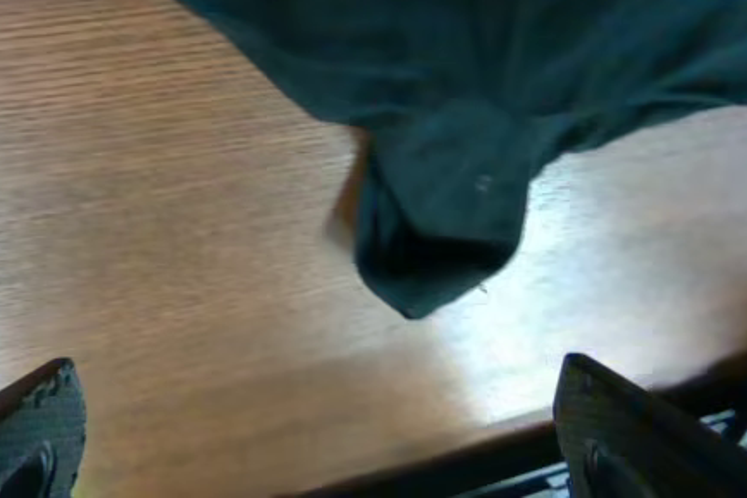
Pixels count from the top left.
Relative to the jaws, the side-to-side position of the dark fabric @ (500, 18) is 5 centimetres right.
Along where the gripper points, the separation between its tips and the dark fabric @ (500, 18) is 11 centimetres.
